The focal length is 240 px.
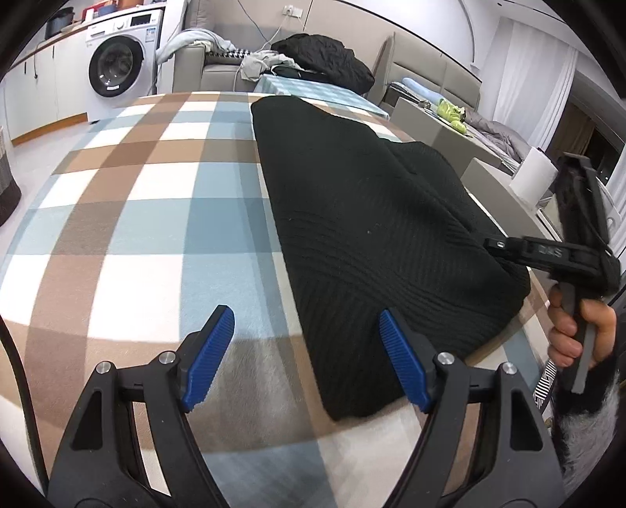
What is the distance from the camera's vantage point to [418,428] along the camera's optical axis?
0.118 meters

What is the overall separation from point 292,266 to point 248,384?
0.262 feet

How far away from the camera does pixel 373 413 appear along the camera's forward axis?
117mm

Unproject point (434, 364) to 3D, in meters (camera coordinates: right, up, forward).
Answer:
(0.044, -0.041, 0.067)

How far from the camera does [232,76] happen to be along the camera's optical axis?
1393 mm

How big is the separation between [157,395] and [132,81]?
7.214ft

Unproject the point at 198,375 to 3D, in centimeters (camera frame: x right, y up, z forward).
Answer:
(-3.6, -4.4, 6.9)

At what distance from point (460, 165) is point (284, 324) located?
1.138 m

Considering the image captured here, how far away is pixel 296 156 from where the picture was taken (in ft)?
0.739

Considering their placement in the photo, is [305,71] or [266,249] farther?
[305,71]

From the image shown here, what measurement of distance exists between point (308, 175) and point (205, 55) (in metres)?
1.906

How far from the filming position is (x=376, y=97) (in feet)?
8.911

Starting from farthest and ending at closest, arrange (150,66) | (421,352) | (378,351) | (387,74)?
(387,74) > (150,66) > (378,351) > (421,352)

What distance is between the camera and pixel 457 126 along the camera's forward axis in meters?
0.862

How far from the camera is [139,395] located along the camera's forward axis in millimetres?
56

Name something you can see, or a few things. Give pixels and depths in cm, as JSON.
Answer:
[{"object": "checked cloth", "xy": [129, 218], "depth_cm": 17.6}, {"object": "sofa", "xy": [219, 66], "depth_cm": 140.2}]

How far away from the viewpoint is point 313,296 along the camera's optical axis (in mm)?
142

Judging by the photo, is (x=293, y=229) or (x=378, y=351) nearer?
(x=378, y=351)
